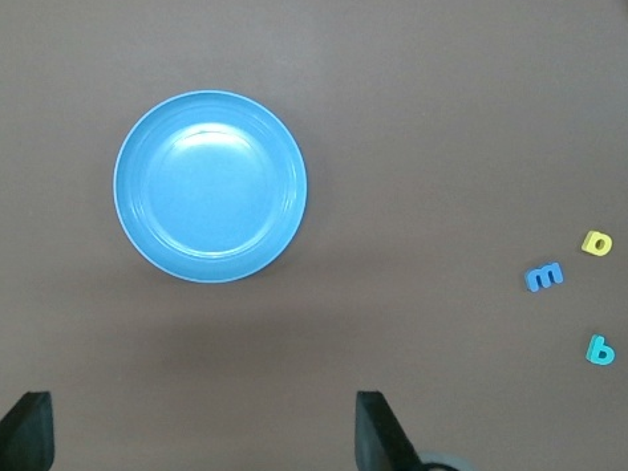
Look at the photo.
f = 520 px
The distance from the gripper fingertips to the blue plate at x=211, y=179 is what? A rough figure will do. Roughly 39 centimeters.
